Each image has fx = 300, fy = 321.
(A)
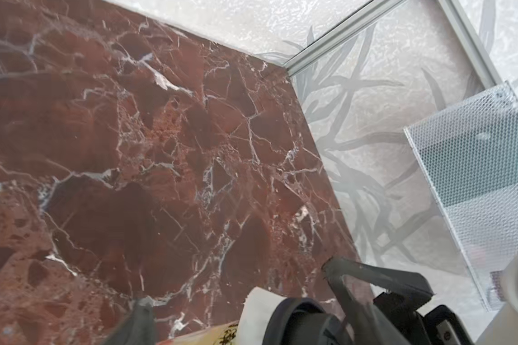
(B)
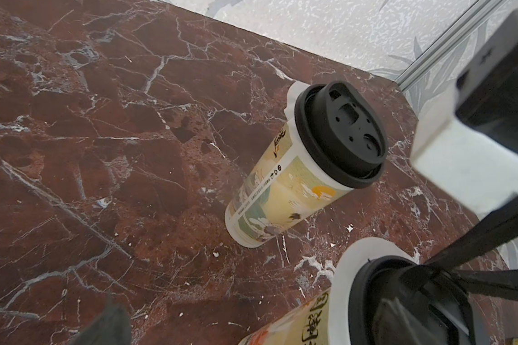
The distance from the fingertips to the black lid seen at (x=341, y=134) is 15.3 cm.
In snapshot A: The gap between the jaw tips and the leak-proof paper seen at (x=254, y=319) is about 6.9 cm.
